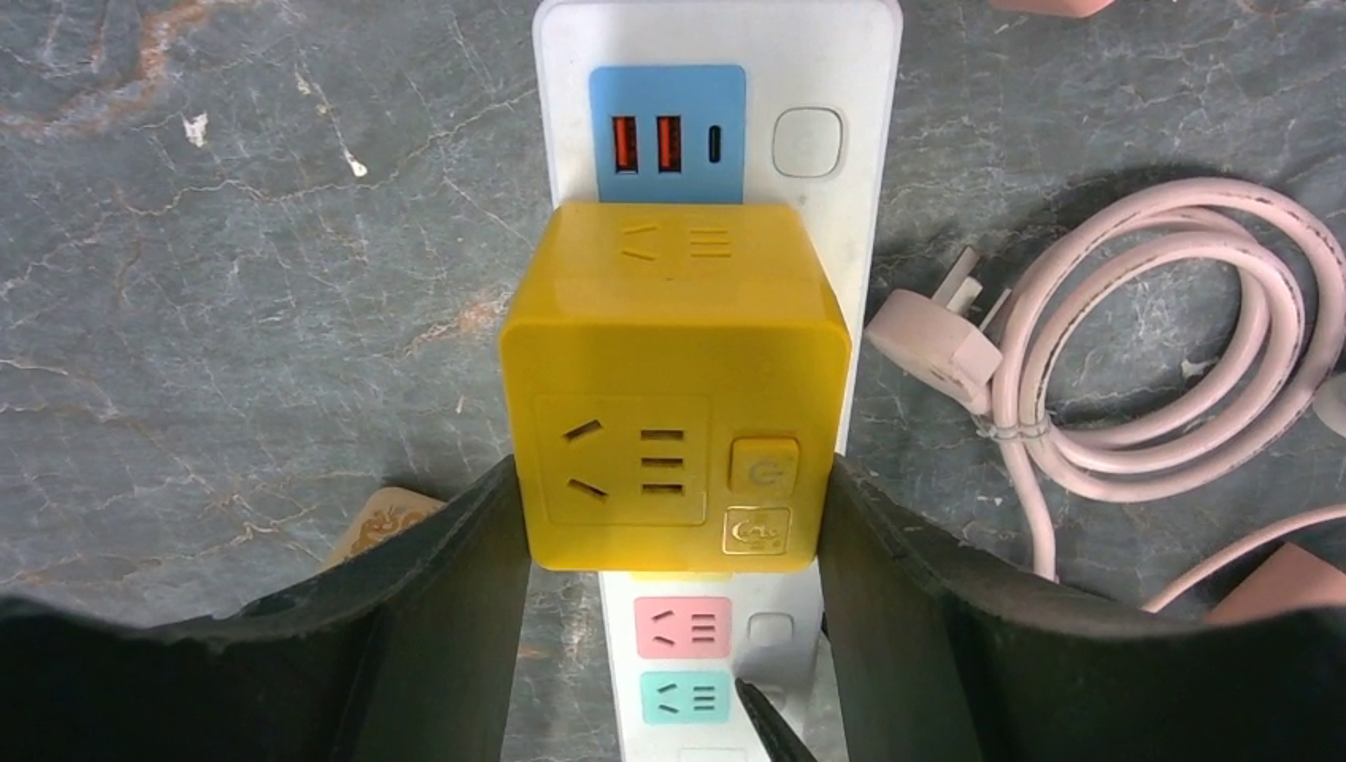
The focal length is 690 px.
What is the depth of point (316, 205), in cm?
21.0
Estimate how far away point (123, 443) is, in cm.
26.5
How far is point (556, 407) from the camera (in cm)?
12.0
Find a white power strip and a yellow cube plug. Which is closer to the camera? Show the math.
White power strip: pixel (769, 72), depth ≈ 14.2 cm
Yellow cube plug: pixel (675, 340), depth ≈ 11.3 cm
Depths: 11.3 < 14.2
Closer: yellow cube plug
